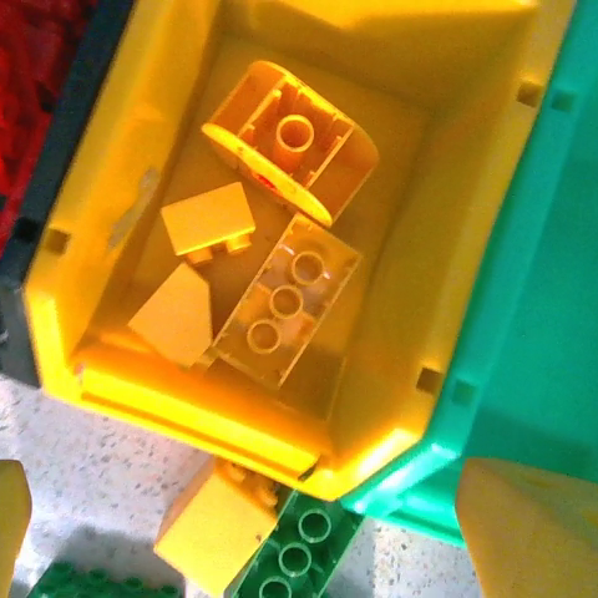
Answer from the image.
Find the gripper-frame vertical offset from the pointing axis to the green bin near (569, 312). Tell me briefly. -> It's 0.026 meters down in the gripper's frame.
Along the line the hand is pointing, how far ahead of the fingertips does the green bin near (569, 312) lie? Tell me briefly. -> 0.123 meters or so.
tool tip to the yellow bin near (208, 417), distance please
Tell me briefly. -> 0.083 meters in a straight line.
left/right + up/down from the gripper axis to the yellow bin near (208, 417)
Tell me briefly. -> Move 0.011 meters left and 0.042 meters down.
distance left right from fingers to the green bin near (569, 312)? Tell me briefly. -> It comes to 0.147 meters right.
